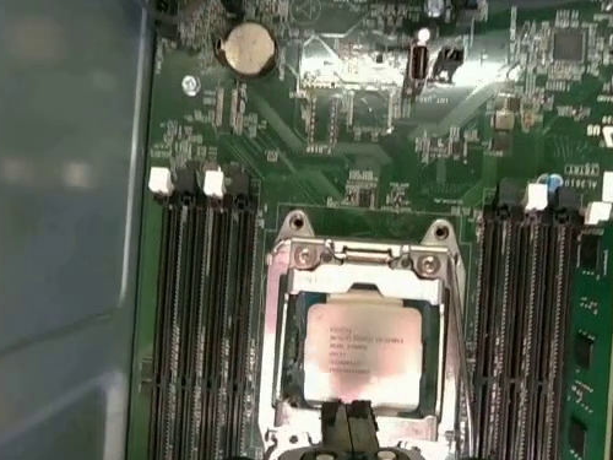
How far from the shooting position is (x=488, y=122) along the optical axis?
18.5cm

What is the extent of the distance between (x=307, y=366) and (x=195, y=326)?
0.151ft

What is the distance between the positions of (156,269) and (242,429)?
72mm

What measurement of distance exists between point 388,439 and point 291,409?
0.038 meters

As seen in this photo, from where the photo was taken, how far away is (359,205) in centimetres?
18.9

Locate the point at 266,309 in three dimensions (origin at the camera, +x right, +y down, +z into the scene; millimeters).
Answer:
(-15, 31, 190)

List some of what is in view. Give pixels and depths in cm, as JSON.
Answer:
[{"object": "cpu", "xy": [362, 351], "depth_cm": 18.1}]

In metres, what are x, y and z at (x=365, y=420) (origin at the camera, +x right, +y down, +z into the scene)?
(0.017, 0.054, 0.140)

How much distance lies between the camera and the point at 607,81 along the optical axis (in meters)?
0.181

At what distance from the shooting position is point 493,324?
18.2 centimetres

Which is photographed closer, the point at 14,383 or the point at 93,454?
the point at 14,383

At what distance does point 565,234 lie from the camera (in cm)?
17.7

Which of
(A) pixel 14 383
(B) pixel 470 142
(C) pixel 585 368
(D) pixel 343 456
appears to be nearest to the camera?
(D) pixel 343 456

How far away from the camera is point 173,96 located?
0.196m

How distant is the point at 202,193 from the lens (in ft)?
0.599

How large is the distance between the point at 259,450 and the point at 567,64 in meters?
0.191

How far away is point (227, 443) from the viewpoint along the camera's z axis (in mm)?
193
